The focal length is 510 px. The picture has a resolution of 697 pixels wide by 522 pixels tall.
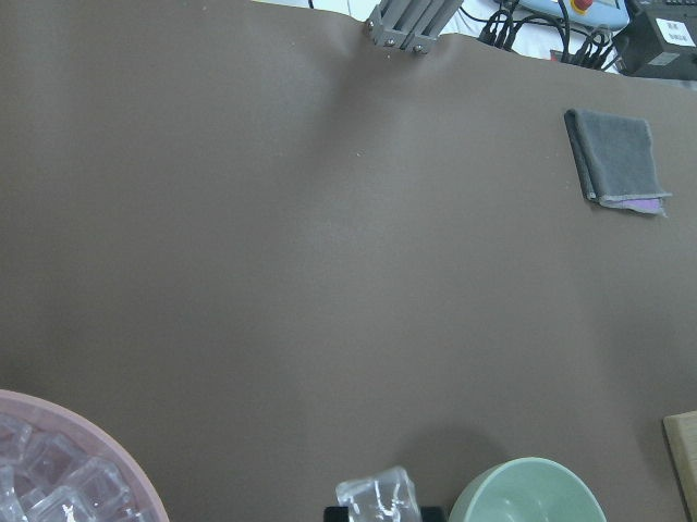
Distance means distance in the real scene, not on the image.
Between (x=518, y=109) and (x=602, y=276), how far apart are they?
0.206 metres

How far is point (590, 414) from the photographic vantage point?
0.474 meters

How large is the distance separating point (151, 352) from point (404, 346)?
0.196m

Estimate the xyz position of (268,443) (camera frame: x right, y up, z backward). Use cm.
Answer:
(-5.7, -12.6, -35.6)

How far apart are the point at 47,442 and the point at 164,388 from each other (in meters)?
0.089

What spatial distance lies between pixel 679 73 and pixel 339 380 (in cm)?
88.2

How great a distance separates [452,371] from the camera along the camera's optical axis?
0.431 m

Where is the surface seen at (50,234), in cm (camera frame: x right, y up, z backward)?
(-20.3, 2.0, -34.3)

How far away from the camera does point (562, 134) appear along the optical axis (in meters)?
0.586

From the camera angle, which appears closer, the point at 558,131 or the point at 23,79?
the point at 23,79

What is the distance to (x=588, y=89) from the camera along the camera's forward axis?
634 millimetres

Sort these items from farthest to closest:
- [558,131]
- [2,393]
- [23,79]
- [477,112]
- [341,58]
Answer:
1. [558,131]
2. [477,112]
3. [341,58]
4. [23,79]
5. [2,393]

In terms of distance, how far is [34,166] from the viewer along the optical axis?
1.158 feet

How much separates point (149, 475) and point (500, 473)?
0.786ft

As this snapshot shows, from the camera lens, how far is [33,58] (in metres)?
0.376

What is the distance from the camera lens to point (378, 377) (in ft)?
1.322

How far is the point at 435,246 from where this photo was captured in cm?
46.5

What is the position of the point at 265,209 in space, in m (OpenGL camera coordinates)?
(-0.068, 0.044, -0.411)

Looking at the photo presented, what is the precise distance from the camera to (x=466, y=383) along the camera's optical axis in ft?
1.420

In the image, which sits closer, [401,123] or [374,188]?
[374,188]

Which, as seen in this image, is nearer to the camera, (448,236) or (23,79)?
(23,79)

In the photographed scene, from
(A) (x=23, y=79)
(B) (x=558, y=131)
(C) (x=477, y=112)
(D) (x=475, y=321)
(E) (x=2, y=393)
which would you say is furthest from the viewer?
(B) (x=558, y=131)

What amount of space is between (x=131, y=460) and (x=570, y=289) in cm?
43.4
